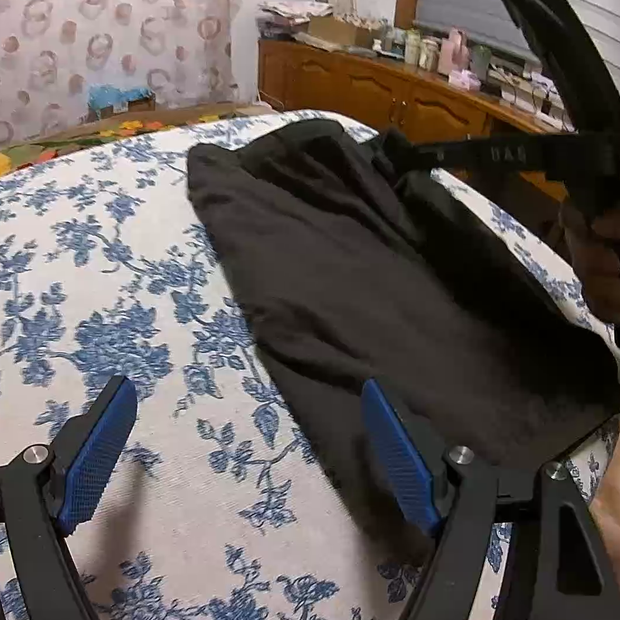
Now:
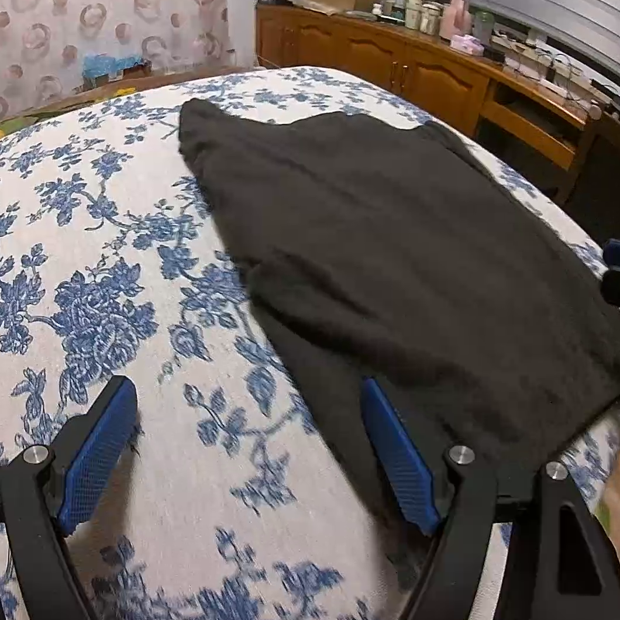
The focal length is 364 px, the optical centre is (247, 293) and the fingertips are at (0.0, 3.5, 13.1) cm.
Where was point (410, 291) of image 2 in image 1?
[399, 337]
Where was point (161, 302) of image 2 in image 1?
[175, 344]
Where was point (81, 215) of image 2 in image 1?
[97, 257]
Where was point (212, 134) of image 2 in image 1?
[220, 185]
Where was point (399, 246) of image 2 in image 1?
[390, 296]
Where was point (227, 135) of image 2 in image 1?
[234, 187]
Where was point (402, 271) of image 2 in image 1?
[392, 314]
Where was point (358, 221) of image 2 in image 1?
[354, 271]
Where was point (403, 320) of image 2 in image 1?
[391, 359]
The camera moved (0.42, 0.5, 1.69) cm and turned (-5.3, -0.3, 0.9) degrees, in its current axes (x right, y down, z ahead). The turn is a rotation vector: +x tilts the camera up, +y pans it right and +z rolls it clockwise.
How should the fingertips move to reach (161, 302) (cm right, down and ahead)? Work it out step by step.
In image 1: (175, 344)
Lens distortion: small
With the camera's turn undone = (175, 344) rotated by (5.3, 0.3, -0.9) degrees = (178, 311)
Shift in x = 178 - 161 = 17 px
Pixels from centre = 178 - 247 = -69 px
Depth = (focal length * move right - pixels from centre * move ahead) / shift = (364 * 0.42 - (-69) * 1.69) / 17 = (152.88 - (-116.61)) / 17 = 269.49 / 17 = 15.9 cm
Right of the camera = (x - centre x) * depth / focal length = (161 - 247) * 15.9 / 364 = -3.8 cm
Down from the camera = (y - centre y) * depth / focal length = (302 - 293) * 15.9 / 364 = 0.4 cm
From the fingertips = (right, down, depth) - fingertips = (-3.8, 0.4, 15.9) - (0.0, 3.5, 13.1) = (-3.8, -3.1, 2.8) cm
Is that point where the fingertips would close? no
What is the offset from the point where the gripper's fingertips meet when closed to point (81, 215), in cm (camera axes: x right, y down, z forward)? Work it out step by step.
In image 1: (97, 257)
Lens distortion: too large to triangulate
Depth by eye ~ 19.2 cm
Right of the camera ~ -9.7 cm
Down from the camera ~ -4.5 cm
From the fingertips = (right, down, depth) - fingertips = (-9.7, -4.5, 19.2) - (0.0, 3.5, 13.1) = (-9.7, -8.0, 6.1) cm
Is that point where the fingertips would close? no
